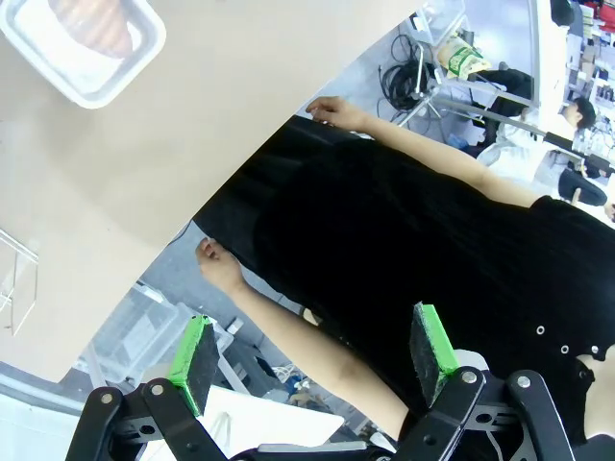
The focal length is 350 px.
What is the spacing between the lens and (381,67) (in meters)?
1.848

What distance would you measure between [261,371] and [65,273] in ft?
5.742

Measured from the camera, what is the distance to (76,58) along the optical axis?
31.6 cm

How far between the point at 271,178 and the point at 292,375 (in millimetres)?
2354

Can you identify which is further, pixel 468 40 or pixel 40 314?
pixel 468 40

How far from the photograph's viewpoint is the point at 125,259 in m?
0.485

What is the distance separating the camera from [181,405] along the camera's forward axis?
0.266ft

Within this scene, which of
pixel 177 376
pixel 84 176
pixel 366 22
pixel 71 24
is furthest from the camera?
pixel 366 22

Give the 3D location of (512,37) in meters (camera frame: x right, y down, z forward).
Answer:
(2.100, -2.050, 2.730)

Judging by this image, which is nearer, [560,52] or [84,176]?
[84,176]

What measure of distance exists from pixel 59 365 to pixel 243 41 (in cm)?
60.4

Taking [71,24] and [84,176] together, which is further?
[84,176]

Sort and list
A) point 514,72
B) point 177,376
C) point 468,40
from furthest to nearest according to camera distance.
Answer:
point 514,72
point 468,40
point 177,376

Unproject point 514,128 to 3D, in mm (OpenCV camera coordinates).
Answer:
(1598, -847, 2290)

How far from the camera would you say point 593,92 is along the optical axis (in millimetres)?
3247

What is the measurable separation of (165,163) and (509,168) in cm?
276.0

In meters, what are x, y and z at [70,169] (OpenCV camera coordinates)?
(-0.307, -0.088, 0.375)

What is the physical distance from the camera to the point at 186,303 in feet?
5.624

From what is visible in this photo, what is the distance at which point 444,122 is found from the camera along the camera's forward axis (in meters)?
2.518

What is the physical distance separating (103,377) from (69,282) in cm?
64.6

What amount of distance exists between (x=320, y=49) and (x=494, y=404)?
0.591m

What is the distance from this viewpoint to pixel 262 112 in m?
0.532

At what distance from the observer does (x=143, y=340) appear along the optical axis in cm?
152.6
